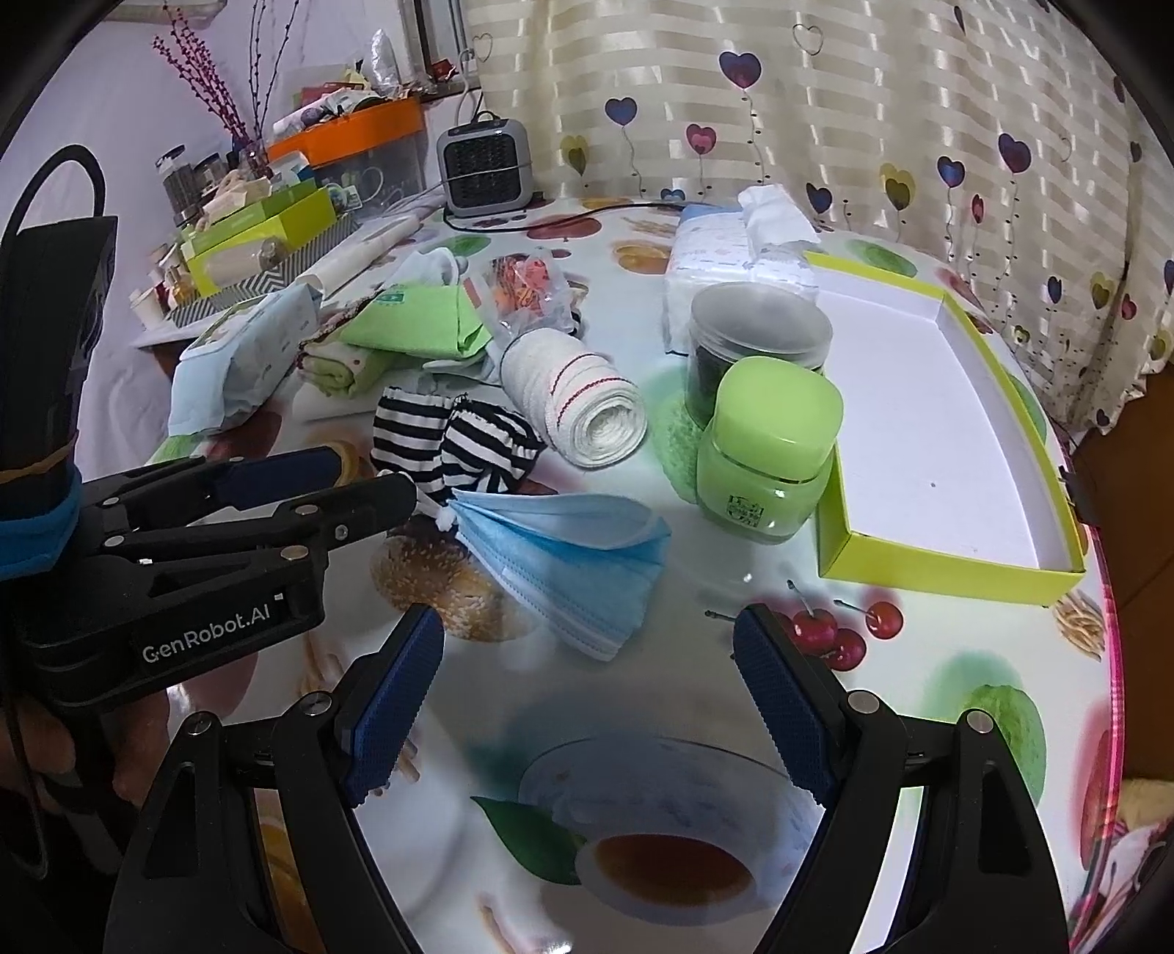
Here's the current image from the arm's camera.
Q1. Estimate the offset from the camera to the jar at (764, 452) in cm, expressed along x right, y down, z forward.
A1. (6.1, -1.3, 14.4)

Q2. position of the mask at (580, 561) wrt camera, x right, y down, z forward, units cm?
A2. (-0.1, 2.4, 15.6)

